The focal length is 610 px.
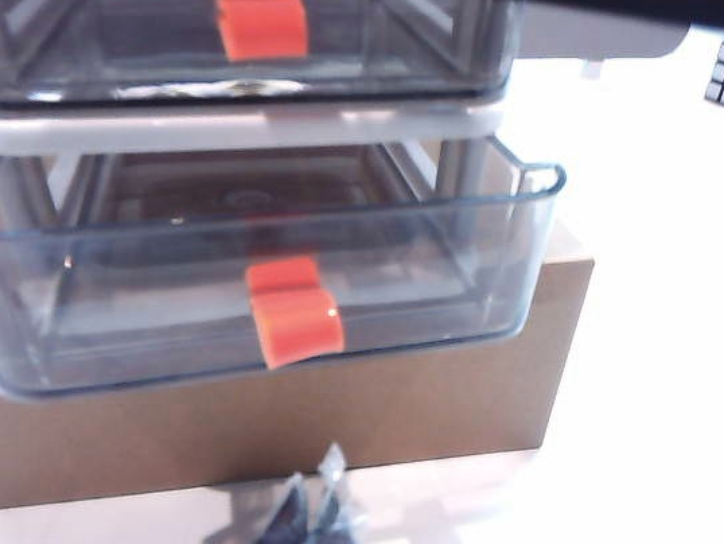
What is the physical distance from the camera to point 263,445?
9.01 inches

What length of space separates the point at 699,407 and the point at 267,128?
0.241m

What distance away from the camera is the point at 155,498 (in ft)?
0.743

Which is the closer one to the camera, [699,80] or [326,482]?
[326,482]

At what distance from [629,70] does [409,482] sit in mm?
655

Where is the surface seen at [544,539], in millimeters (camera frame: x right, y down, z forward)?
(65, 95, 219)

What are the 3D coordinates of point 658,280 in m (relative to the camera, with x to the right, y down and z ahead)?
(0.179, 0.005, 0.366)

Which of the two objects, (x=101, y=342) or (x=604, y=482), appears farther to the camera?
(x=604, y=482)

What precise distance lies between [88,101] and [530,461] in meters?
0.205

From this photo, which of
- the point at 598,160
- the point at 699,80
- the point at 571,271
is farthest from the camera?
the point at 699,80

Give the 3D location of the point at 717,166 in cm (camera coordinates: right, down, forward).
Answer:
(30.6, -9.1, 52.1)

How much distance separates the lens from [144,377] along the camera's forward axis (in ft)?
0.480

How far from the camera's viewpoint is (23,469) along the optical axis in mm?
217

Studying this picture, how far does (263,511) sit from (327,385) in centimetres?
5.3

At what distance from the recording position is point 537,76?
708 millimetres

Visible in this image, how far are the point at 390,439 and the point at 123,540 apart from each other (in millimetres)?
99

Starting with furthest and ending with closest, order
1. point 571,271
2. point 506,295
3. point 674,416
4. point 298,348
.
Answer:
1. point 674,416
2. point 571,271
3. point 506,295
4. point 298,348

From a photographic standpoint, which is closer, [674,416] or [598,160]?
[674,416]

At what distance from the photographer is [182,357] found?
14.7cm

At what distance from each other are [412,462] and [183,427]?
90 mm

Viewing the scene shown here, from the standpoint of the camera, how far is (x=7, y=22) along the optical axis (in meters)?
0.137

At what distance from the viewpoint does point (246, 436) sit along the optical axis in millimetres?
225

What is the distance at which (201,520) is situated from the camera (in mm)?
219
